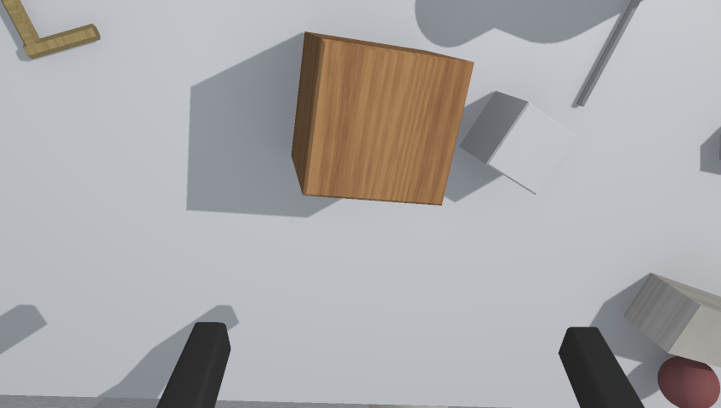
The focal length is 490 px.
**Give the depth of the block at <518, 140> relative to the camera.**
0.203 m.

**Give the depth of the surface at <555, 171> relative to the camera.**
0.248 m.

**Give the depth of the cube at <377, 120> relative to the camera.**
0.164 m.

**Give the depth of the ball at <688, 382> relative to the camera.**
0.294 m.

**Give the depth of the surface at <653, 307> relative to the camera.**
0.280 m.

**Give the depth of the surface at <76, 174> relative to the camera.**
0.200 m.

